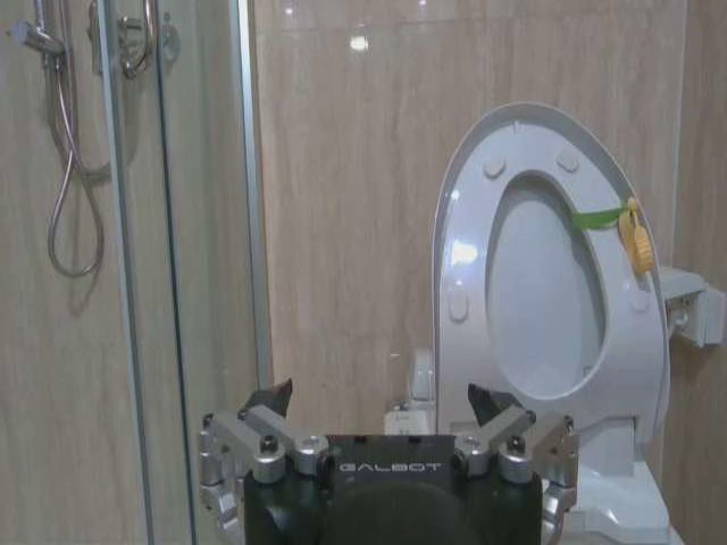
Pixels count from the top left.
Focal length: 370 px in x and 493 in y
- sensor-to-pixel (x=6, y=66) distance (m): 0.889
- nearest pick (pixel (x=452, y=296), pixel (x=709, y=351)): pixel (x=452, y=296)
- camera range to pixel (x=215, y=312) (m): 0.765
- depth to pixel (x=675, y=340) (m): 0.883
